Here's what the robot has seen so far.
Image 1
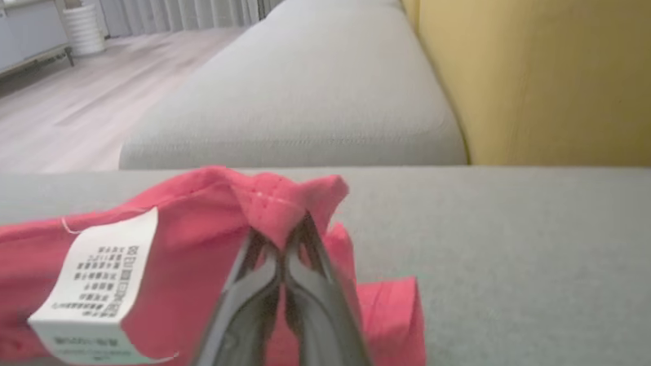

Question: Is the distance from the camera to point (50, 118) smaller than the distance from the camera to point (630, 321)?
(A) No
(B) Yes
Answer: (A)

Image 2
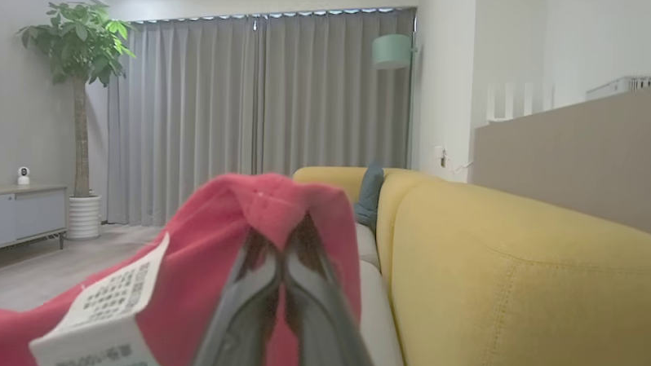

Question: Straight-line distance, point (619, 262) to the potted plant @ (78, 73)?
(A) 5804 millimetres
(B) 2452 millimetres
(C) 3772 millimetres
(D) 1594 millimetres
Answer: (C)

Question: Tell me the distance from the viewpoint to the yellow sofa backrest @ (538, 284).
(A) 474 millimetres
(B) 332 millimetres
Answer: (A)

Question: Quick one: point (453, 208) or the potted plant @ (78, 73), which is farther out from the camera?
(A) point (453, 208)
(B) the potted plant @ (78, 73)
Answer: (B)

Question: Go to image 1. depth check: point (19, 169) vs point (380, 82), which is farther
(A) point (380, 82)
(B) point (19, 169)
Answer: (B)

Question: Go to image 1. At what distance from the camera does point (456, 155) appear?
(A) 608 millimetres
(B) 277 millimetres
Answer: (A)

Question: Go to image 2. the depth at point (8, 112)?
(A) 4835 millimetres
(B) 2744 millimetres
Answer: (B)

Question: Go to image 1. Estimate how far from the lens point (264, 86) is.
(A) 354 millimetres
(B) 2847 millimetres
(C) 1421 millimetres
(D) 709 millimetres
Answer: (D)

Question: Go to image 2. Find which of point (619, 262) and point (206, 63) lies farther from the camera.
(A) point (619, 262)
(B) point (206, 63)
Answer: (B)

